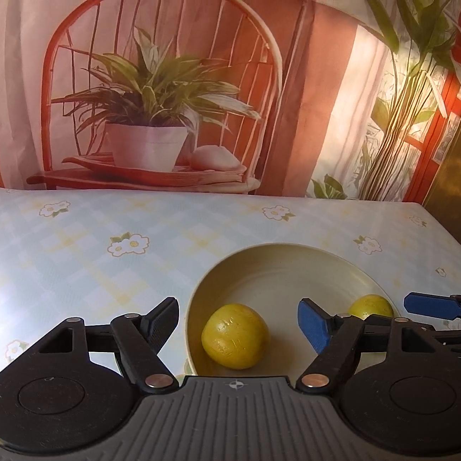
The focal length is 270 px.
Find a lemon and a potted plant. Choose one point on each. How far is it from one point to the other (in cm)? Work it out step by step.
Lemon: at (235, 338), depth ≈ 16.1 cm
Potted plant: at (156, 100), depth ≈ 36.2 cm
Offset in the image plane ≈ 30.8 cm
Depth offset = 36.2 - 16.1 = 20.1 cm
Total distance = √(offset in the image plane² + depth offset²) = √(30.8² + 20.1²) = 36.8 cm
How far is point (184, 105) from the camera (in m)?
0.374
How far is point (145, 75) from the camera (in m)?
0.332
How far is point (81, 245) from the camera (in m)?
0.254
